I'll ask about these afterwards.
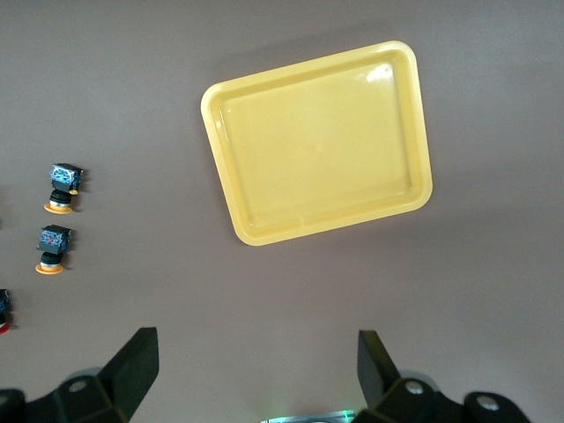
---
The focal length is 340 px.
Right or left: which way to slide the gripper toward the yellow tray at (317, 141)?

right

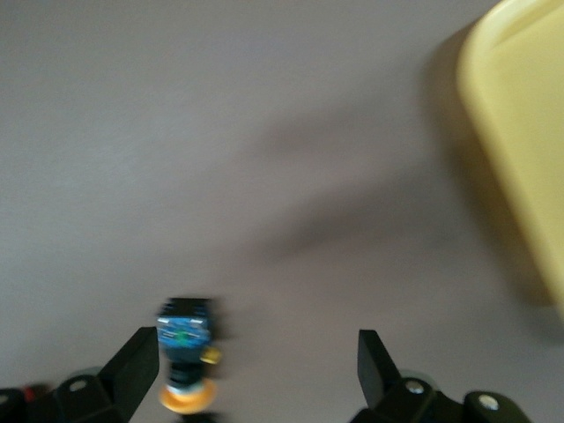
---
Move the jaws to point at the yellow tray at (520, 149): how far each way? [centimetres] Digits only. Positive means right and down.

(17.9, -9.5)

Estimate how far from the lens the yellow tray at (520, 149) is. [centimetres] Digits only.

24.0

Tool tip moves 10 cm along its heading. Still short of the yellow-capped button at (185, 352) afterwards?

No

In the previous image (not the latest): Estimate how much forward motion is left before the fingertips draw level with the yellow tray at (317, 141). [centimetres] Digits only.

40.9

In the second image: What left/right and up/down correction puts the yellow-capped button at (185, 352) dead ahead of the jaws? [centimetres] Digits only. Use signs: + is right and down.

(-6.2, 5.5)

